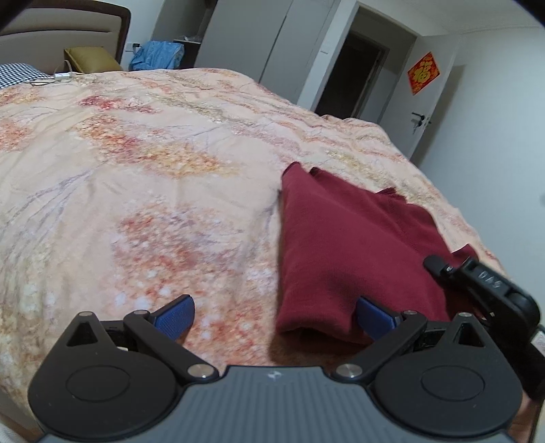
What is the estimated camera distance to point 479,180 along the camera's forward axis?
151.2 centimetres

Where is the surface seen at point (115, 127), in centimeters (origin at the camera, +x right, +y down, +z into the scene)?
(-25.3, -17.2, 31.4)

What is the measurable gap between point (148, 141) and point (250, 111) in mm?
540

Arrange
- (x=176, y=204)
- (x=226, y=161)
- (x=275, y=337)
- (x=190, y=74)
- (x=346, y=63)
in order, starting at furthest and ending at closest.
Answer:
(x=346, y=63)
(x=190, y=74)
(x=226, y=161)
(x=176, y=204)
(x=275, y=337)

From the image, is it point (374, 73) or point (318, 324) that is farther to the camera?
point (374, 73)

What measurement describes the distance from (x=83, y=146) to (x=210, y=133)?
253 mm

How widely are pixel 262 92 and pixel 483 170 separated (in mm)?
1808

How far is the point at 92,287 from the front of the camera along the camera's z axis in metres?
0.131

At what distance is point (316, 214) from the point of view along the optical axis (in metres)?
0.191

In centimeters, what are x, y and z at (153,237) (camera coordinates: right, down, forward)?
(-9.7, 0.1, 18.5)

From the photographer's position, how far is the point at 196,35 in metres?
2.514

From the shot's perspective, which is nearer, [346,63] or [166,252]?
[166,252]

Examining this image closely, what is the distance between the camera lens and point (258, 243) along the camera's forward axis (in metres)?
0.230

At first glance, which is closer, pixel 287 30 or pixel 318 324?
pixel 318 324

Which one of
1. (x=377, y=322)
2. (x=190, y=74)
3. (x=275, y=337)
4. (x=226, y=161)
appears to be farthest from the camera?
(x=190, y=74)

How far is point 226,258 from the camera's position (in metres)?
0.199

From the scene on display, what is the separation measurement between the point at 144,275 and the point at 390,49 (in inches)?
180.58

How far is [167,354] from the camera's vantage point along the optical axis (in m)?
0.066

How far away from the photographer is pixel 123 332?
0.080 metres

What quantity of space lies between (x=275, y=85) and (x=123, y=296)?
9.646ft

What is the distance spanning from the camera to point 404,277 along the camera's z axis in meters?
0.169

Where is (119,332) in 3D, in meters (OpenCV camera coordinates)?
(-0.061, 0.037, 0.080)

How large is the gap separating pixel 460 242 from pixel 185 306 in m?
0.538
